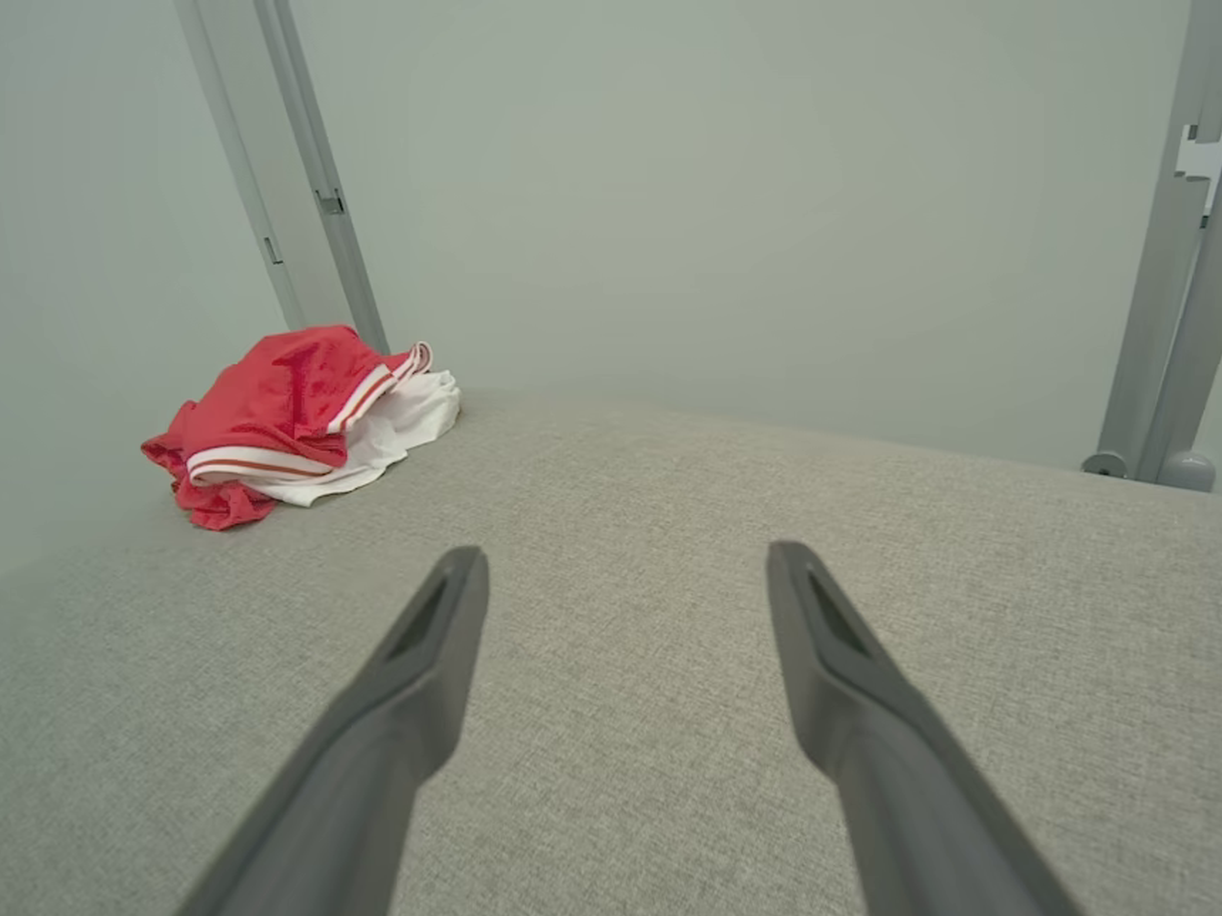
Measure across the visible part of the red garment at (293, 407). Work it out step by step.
Real size ≈ 16.1 cm
Edges: (178, 502), (368, 347)
Size in pixels = √((368 − 178)² + (502 − 347)²) = 245 px
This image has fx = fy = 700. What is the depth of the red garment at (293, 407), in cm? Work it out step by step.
Distance = focal length × real size ÷ size in pixels = 700 × 16.1 ÷ 245 = 46.0 cm
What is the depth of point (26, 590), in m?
0.42
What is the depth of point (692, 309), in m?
0.80
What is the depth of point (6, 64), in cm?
68.6
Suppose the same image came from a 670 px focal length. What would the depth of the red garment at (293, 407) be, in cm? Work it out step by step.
Distance = focal length × real size ÷ size in pixels = 670 × 16.1 ÷ 245 = 44.0 cm
